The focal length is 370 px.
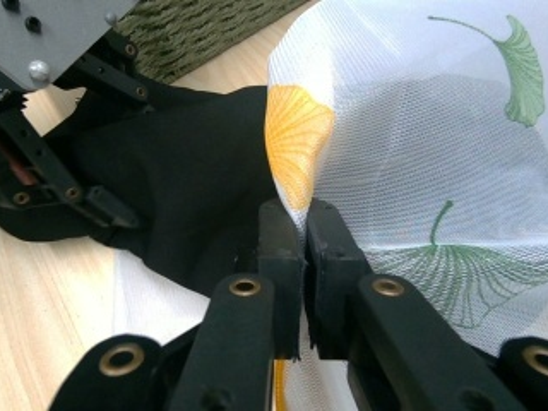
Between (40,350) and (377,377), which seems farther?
(40,350)

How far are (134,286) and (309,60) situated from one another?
0.520ft

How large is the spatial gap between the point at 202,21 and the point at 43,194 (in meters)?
0.167

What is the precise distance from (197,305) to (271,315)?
0.158 m

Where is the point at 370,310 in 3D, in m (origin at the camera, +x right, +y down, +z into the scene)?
(0.017, 0.018, 0.065)

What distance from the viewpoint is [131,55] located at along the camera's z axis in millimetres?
204

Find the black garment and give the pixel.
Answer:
[199, 189]

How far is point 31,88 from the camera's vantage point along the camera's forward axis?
0.361ft

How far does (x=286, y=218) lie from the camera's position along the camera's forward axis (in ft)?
0.328

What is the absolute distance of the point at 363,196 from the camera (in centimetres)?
17.7

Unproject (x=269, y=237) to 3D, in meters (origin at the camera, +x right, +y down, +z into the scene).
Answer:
(-0.001, 0.007, 0.088)

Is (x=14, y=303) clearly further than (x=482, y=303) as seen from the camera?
Yes

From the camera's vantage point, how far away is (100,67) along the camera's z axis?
0.184 m

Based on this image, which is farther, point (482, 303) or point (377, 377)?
point (482, 303)

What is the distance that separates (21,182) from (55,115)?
141mm

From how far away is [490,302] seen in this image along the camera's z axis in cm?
18.4

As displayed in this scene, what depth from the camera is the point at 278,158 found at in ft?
0.393

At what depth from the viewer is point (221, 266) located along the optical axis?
206mm
